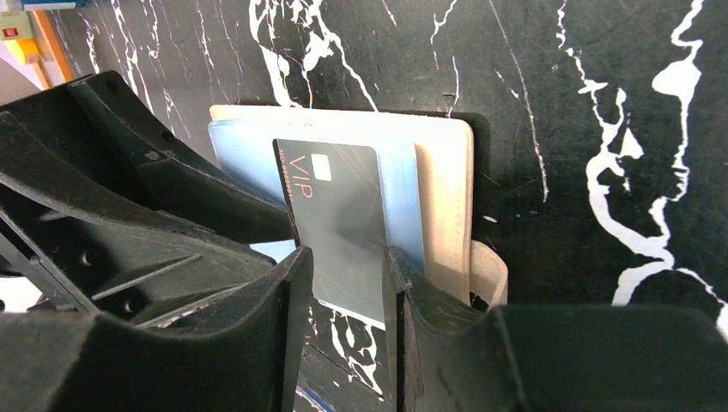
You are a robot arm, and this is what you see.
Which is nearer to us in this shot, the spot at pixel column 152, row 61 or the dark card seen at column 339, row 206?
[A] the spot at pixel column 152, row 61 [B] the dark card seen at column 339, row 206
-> [B]
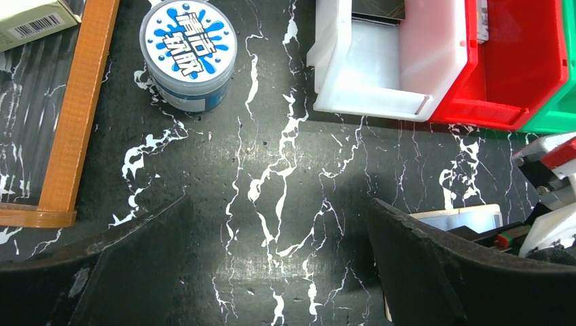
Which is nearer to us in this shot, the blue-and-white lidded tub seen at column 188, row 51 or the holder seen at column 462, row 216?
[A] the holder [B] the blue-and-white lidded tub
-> [B]
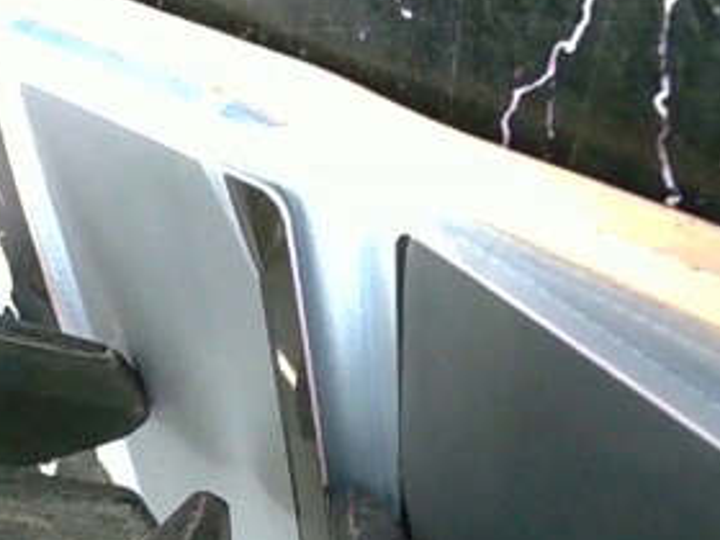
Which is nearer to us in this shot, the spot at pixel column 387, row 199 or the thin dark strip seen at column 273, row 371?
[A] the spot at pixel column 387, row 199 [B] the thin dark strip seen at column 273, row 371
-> [A]
